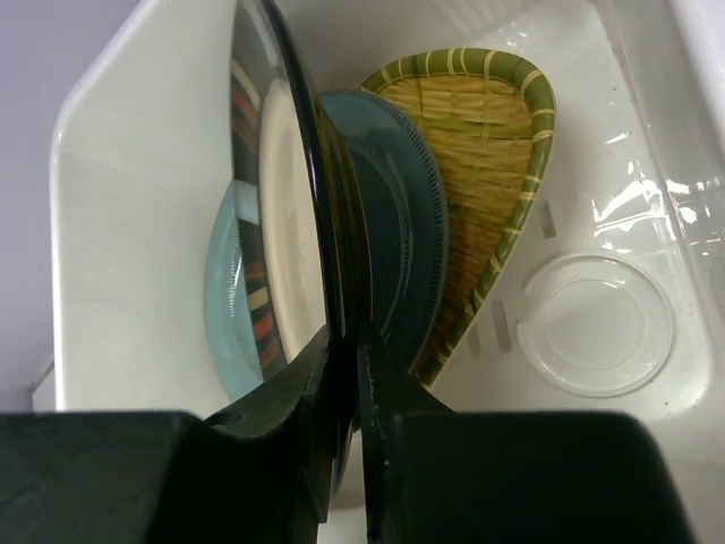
estimated depth of the spot at pixel (x=90, y=61): 14.1 inches.
range the grey-green plate @ (x=397, y=227) to the yellow woven scoop @ (x=482, y=149): 2.6 inches.
larger camera distance the bin @ (x=126, y=170) or the grey-green plate @ (x=397, y=227): The bin.
